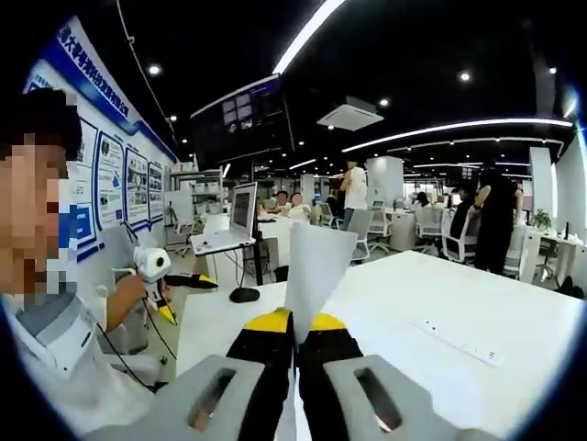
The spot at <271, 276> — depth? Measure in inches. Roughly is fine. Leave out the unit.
85
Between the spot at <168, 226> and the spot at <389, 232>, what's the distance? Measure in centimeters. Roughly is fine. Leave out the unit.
468
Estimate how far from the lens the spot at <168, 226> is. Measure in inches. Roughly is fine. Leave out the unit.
147
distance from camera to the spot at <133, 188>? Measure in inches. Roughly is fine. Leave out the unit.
82
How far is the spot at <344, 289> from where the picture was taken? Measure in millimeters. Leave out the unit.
637
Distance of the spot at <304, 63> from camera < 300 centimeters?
yes
